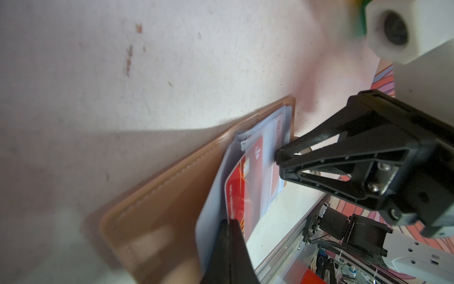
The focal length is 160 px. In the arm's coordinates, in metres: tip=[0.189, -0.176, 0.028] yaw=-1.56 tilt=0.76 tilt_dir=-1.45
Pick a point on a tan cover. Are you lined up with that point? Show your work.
Tan cover: at (149, 226)
Where the gripper would land if lowered vertically: (204, 209)
Offset right in the image ≈ -0.035 m
Offset up in the image ≈ 0.015 m, after correcting for the viewing angle (in raw pixels, the point is below the landing spot)
Image right, in the arm's axes = (cos(yaw), sin(yaw)) = (cos(-1.56), sin(-1.56)) = (0.011, -1.000)
Image up, in the arm's axes = (-sin(yaw), cos(yaw)) = (1.000, 0.011)
Move = offset right × image right + offset up × image up = -0.035 × (0.011, -1.000) + 0.015 × (1.000, 0.011) = (0.015, 0.035) m
Goal = tip + move = (0.189, -0.176) + (0.015, 0.035) = (0.204, -0.141) m
Length of the move = √(0.015² + 0.035²) = 0.038 m
Lined up (within 0.02 m)? 0.038 ≥ 0.02, so no
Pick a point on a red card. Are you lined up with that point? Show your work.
Red card: at (243, 182)
Where the gripper would land if lowered vertically: (204, 209)
Offset right in the image ≈ 0.024 m
Offset up in the image ≈ 0.016 m
Image right, in the arm's axes = (cos(yaw), sin(yaw)) = (cos(-1.56), sin(-1.56)) = (0.011, -1.000)
Image up, in the arm's axes = (-sin(yaw), cos(yaw)) = (1.000, 0.011)
Move = offset right × image right + offset up × image up = 0.024 × (0.011, -1.000) + 0.016 × (1.000, 0.011) = (0.016, -0.024) m
Goal = tip + move = (0.189, -0.176) + (0.016, -0.024) = (0.205, -0.200) m
Length of the move = √(0.016² + (-0.024)²) = 0.029 m
Lined up (within 0.02 m)? 0.029 ≥ 0.02, so no
